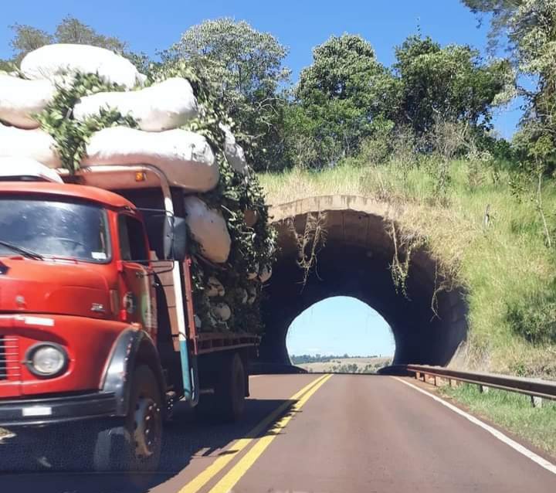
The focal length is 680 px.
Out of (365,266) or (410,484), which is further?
(365,266)

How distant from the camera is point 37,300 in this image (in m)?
5.55

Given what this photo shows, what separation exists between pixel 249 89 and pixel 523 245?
54.6ft

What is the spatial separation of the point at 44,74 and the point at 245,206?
3233 millimetres

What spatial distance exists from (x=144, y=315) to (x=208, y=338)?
178 cm

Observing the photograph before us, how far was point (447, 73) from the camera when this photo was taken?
3362 cm

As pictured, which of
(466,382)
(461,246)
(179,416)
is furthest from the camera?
(461,246)

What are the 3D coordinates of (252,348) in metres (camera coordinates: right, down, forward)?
(-0.47, 1.86, 12.52)

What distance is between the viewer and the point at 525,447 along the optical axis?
8.82 metres

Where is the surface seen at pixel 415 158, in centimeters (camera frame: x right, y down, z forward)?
(558, -357, 2789)

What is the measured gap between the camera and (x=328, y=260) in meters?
31.2

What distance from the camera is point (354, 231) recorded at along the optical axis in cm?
2589

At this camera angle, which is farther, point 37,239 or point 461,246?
point 461,246

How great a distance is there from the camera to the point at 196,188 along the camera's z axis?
8.26m

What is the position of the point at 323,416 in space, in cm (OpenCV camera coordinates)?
(80, 297, 1198)

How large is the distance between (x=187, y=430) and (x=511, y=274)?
13660mm

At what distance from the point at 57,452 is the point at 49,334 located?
2.44 m

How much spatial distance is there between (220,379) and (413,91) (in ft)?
90.4

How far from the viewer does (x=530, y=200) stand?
2312cm

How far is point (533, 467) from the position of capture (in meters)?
7.50

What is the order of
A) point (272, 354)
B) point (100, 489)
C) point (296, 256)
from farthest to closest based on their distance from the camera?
point (272, 354) → point (296, 256) → point (100, 489)

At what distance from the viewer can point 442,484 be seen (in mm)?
6621
